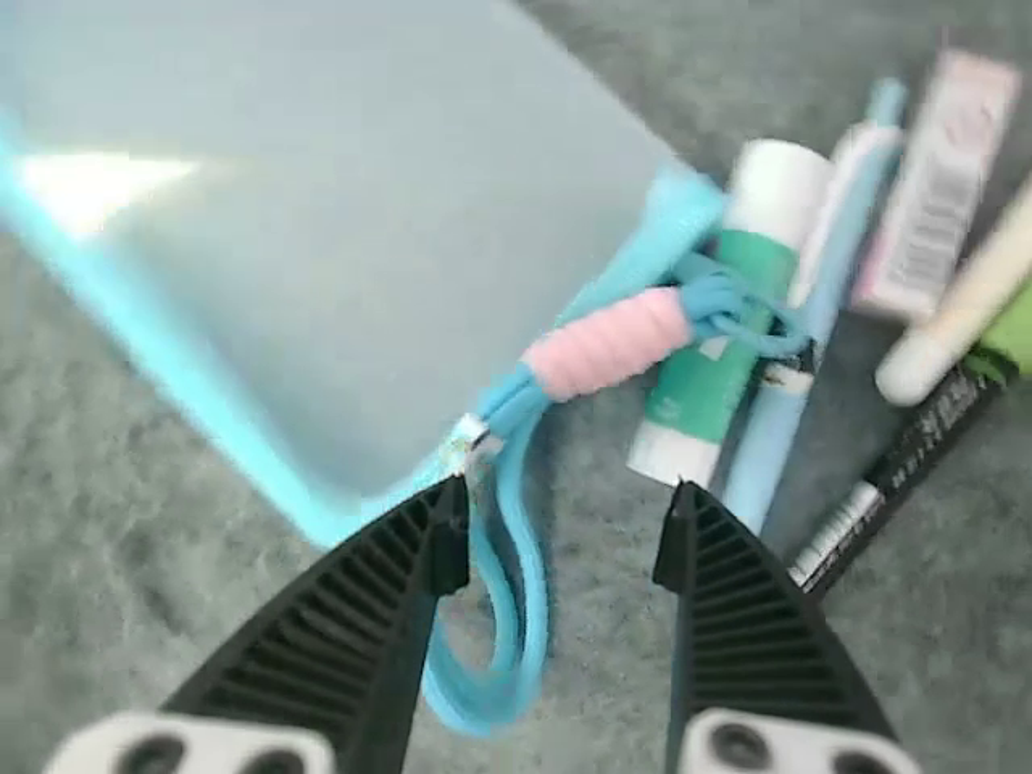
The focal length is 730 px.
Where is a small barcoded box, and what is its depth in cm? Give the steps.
Position in the image: (961, 120)
Opposite edges: (891, 315), (984, 59)
Apparent span = sqrt((984 - 891)^2 + (315 - 59)^2) = 272 px
Physical span ≈ 6.7 cm
Distance from the camera = focal length * physical span / apparent span = 730 * 6.7 / 272 = 18.0 cm
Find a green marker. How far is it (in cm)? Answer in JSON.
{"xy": [779, 178], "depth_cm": 17.3}
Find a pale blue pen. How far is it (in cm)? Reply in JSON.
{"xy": [868, 149], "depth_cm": 18.1}
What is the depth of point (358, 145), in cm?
20.5
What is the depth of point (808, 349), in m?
0.174
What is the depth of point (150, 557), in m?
0.206
